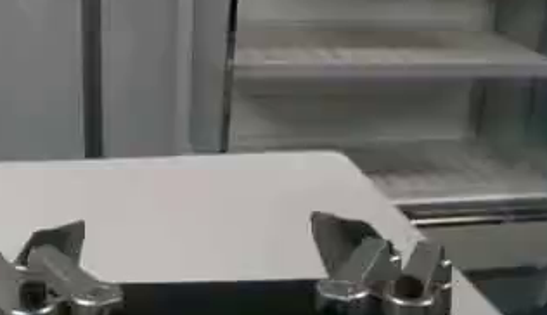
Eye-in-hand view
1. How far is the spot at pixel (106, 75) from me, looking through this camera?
1.84 m.
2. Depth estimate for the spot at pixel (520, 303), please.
1.64 m.
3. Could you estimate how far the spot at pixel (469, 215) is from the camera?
1.54 m.
